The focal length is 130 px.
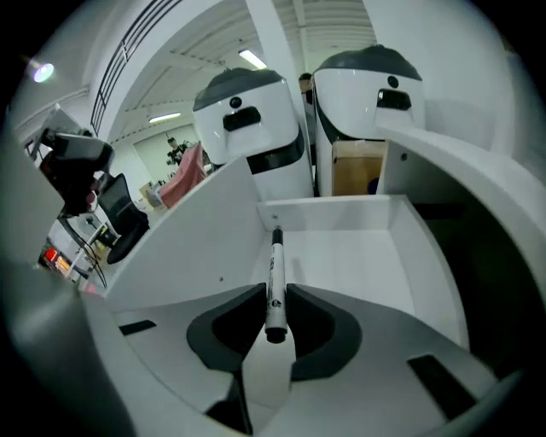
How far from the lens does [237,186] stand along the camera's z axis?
21.6 centimetres

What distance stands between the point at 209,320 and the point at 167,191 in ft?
5.25

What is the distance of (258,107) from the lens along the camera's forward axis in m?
0.45

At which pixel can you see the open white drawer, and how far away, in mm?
[359,255], 203 mm

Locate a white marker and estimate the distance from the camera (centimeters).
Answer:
(275, 282), 10.8 centimeters

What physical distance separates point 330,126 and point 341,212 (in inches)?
20.46

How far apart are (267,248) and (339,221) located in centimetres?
16.6

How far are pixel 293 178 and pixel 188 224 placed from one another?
63.5cm

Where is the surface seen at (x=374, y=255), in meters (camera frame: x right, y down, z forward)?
(0.184, 0.063, 0.194)

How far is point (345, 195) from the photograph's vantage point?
356 mm

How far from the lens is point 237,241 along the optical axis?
0.699 ft

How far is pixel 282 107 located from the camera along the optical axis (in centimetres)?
47.3

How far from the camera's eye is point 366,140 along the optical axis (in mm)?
413

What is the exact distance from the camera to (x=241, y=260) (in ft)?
0.71

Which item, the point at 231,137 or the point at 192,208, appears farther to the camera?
the point at 231,137

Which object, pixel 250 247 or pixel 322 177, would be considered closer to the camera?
pixel 250 247

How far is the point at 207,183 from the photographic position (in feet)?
0.51

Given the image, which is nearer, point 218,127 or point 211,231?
point 211,231

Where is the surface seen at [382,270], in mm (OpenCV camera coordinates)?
(184, 84, 170)
